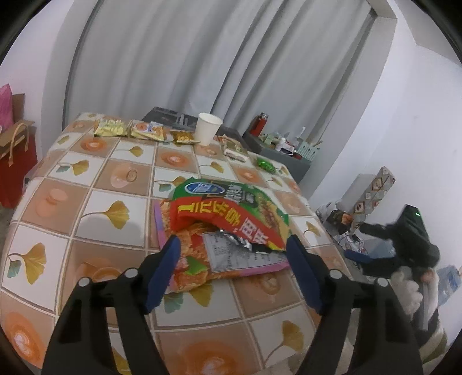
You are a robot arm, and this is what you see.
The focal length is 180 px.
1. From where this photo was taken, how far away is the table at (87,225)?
around 6.7 inches
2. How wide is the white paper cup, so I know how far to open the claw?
around 2.4 inches
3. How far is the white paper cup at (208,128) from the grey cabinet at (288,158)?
around 35.7 inches
